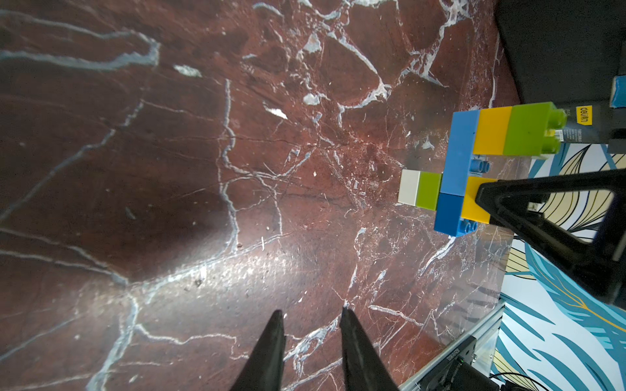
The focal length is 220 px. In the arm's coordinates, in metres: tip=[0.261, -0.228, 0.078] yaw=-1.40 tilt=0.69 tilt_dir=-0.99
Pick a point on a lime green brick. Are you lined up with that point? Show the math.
Lime green brick: at (535, 120)
Spot straight below the gripper: (255, 259)
Offset right in the picture ≈ 0.175 m
Offset up in the picture ≈ 0.085 m
Picture right, in the arm's axes = (cos(yaw), sin(yaw)) = (cos(-1.40), sin(-1.40)) = (0.170, -0.985)
Picture up, in the arm's axes = (-sin(yaw), cos(yaw)) = (0.985, 0.170)
Move = offset right * picture right + offset up * picture up = 0.175 * (0.170, -0.985) + 0.085 * (0.985, 0.170) = (0.113, -0.158) m
Goal = tip + move = (0.261, -0.228) + (0.113, -0.158) = (0.374, -0.386) m
Length of the move = sqrt(0.113^2 + (-0.158)^2) = 0.194 m
Lined up (within 0.02 m)? 0.194 >= 0.02, so no
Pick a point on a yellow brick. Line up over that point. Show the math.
Yellow brick: at (494, 117)
Spot straight below the gripper: (255, 259)
Offset right in the picture ≈ 0.170 m
Offset up in the picture ≈ 0.088 m
Picture right, in the arm's axes = (cos(yaw), sin(yaw)) = (cos(-1.40), sin(-1.40)) = (0.170, -0.985)
Picture up, in the arm's axes = (-sin(yaw), cos(yaw)) = (0.985, 0.170)
Move = offset right * picture right + offset up * picture up = 0.170 * (0.170, -0.985) + 0.088 * (0.985, 0.170) = (0.116, -0.152) m
Goal = tip + move = (0.261, -0.228) + (0.116, -0.152) = (0.377, -0.380) m
Length of the move = sqrt(0.116^2 + (-0.152)^2) = 0.191 m
Lined up already (within 0.02 m)? 0.191 >= 0.02, so no
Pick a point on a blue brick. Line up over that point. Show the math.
Blue brick: at (464, 128)
Spot straight below the gripper: (255, 259)
Offset right in the picture ≈ 0.163 m
Offset up in the picture ≈ 0.081 m
Picture right, in the arm's axes = (cos(yaw), sin(yaw)) = (cos(-1.40), sin(-1.40)) = (0.170, -0.985)
Picture up, in the arm's axes = (-sin(yaw), cos(yaw)) = (0.985, 0.170)
Move = offset right * picture right + offset up * picture up = 0.163 * (0.170, -0.985) + 0.081 * (0.985, 0.170) = (0.107, -0.147) m
Goal = tip + move = (0.261, -0.228) + (0.107, -0.147) = (0.368, -0.375) m
Length of the move = sqrt(0.107^2 + (-0.147)^2) = 0.182 m
Lined up already (within 0.02 m)? 0.182 >= 0.02, so no
